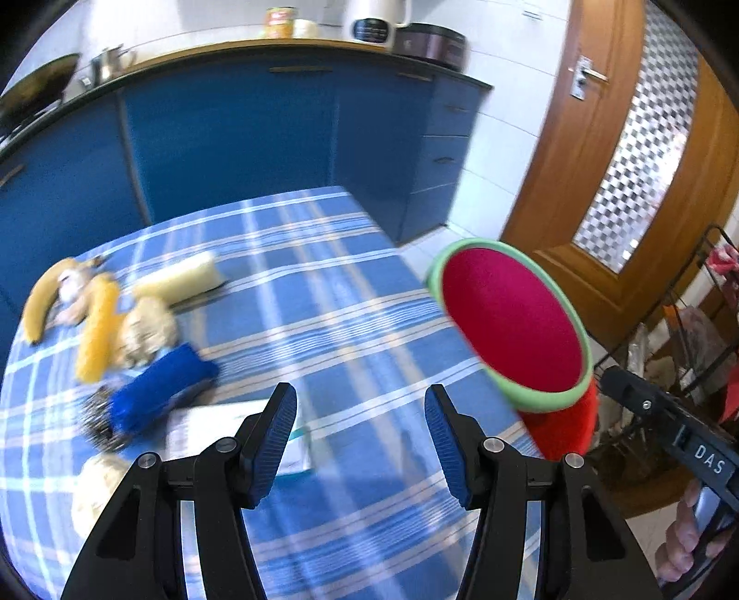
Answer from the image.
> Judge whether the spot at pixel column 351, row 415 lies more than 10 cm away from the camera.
yes
